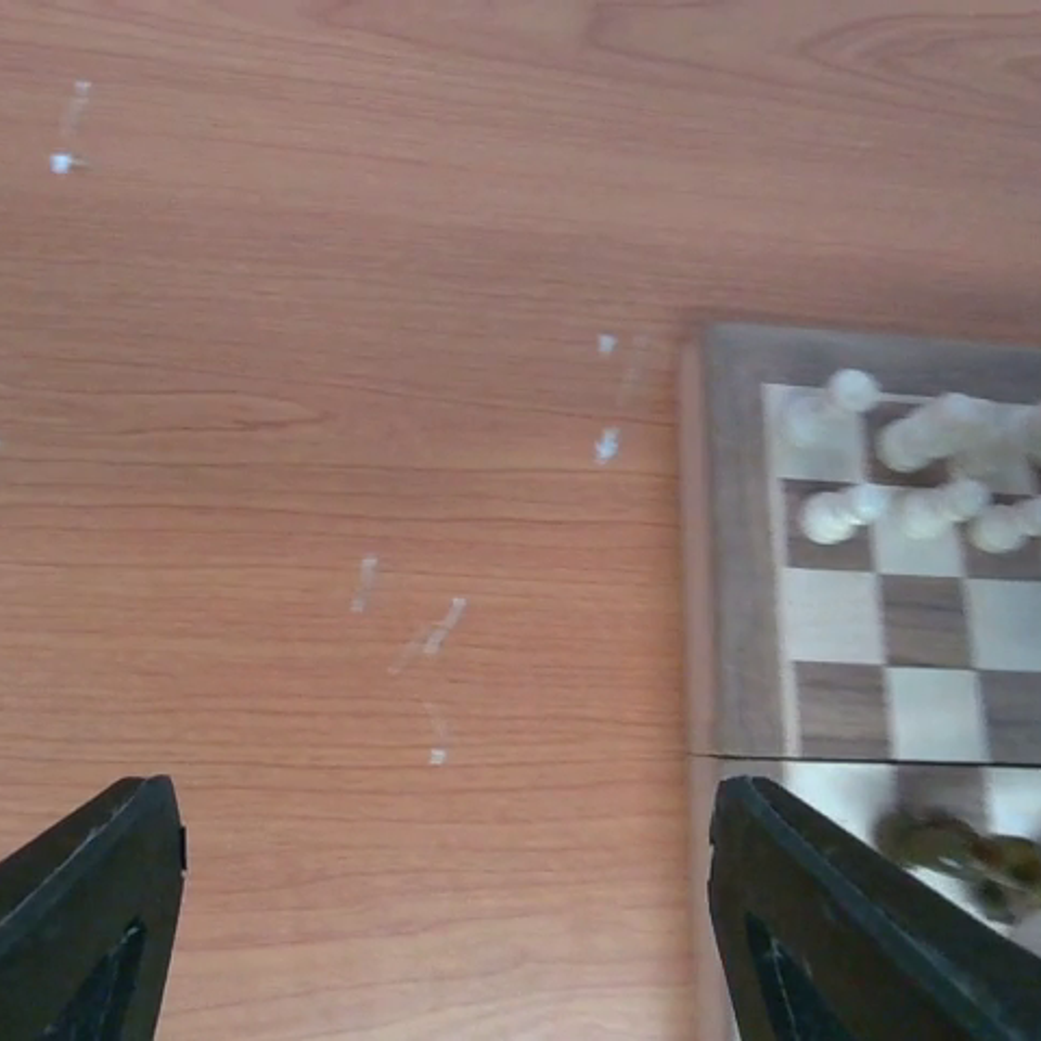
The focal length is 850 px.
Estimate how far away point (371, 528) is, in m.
0.283
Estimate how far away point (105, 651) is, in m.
0.264
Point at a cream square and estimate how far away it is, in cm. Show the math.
Location: (1016, 638)
Opposite edges: (1013, 582), (1013, 669)
Apparent span = 669 - 582 = 87 px
Actual span ≈ 2.8 cm
Depth = focal length · actual span / apparent span = 850 · 2.8 / 87 = 27.4 cm
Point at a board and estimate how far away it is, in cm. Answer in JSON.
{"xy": [879, 671], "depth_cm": 26.2}
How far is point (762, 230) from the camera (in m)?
0.327
